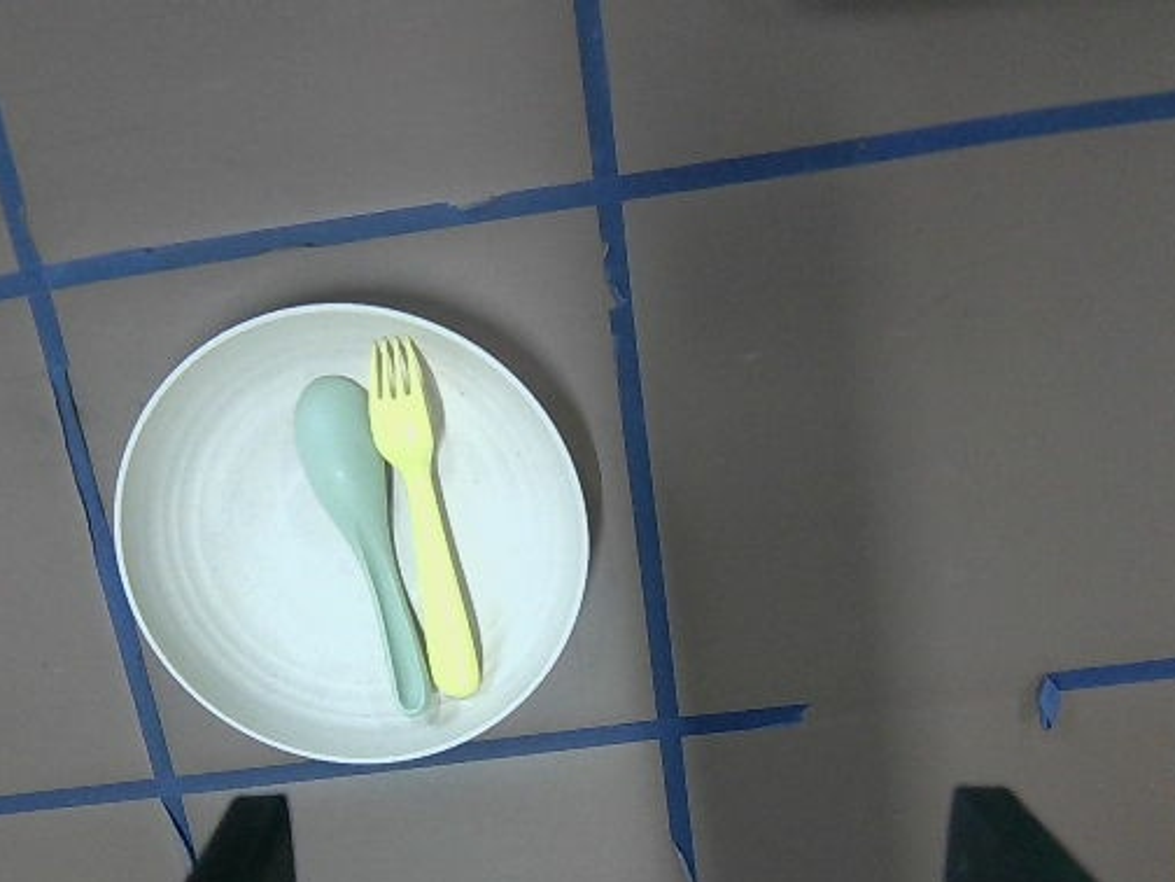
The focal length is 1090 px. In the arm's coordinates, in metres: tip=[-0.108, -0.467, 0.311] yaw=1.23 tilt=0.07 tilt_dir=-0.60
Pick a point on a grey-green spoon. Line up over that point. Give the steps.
Grey-green spoon: pixel (360, 526)
Going straight down, the gripper lands at: (594, 447)
Offset right in the image ≈ -0.100 m
Offset up in the image ≈ -0.030 m
Image right, in the arm's axes = (cos(yaw), sin(yaw)) = (cos(1.23), sin(1.23)) = (0.334, 0.942)
Image up, in the arm's axes = (-sin(yaw), cos(yaw)) = (-0.942, 0.334)
Move = offset right × image right + offset up × image up = -0.100 × (0.334, 0.942) + (-0.030) × (-0.942, 0.334) = (-0.005, -0.104) m
New position = tip + move = (-0.108, -0.467) + (-0.005, -0.104) = (-0.113, -0.571) m
Length of the move = √((-0.005)² + (-0.104)²) = 0.104 m
Already lined up (within 0.02 m)? 0.104 ≥ 0.02, so no
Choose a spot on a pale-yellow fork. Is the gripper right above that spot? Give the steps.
Pale-yellow fork: pixel (425, 549)
Going straight down, the gripper lands at: (594, 447)
Offset right in the image ≈ -0.073 m
Offset up in the image ≈ -0.041 m
Image right, in the arm's axes = (cos(yaw), sin(yaw)) = (cos(1.23), sin(1.23)) = (0.334, 0.942)
Image up, in the arm's axes = (-sin(yaw), cos(yaw)) = (-0.942, 0.334)
Move = offset right × image right + offset up × image up = -0.073 × (0.334, 0.942) + (-0.041) × (-0.942, 0.334) = (0.014, -0.082) m
New position = tip + move = (-0.108, -0.467) + (0.014, -0.082) = (-0.094, -0.549) m
Length of the move = √(0.014² + (-0.082)²) = 0.083 m
Lined up (within 0.02 m)? 0.083 ≥ 0.02, so no
